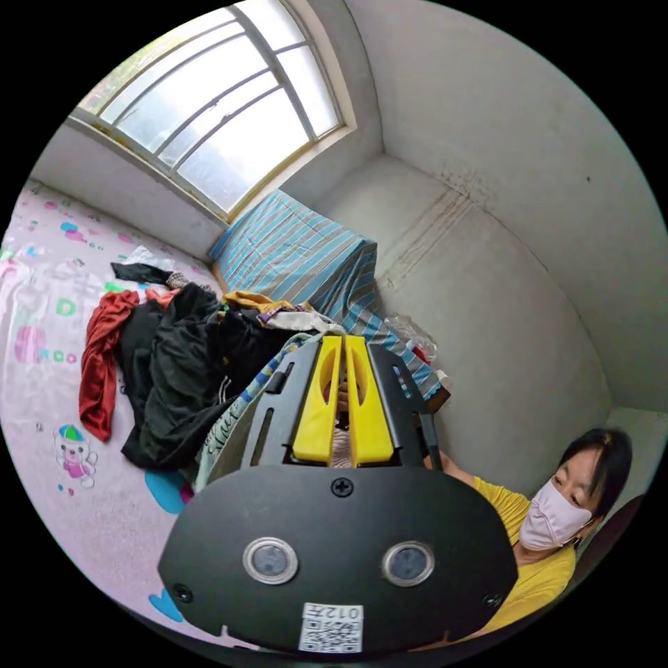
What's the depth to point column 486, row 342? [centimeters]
The range from the camera to point column 486, row 342 is 177.7 centimeters.

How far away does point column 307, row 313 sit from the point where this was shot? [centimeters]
From the lens, point column 307, row 313 is about 114.5 centimeters away.

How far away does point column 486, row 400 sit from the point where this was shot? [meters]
Measured from the camera, point column 486, row 400 is 1.737 meters away.

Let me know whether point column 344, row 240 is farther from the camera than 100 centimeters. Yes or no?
Yes

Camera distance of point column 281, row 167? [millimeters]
The camera is separated from point column 281, row 167 by 1804 millimeters.

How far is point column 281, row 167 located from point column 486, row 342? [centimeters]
Straight-line distance, point column 281, row 167 to point column 486, row 342: 316.6 centimeters.

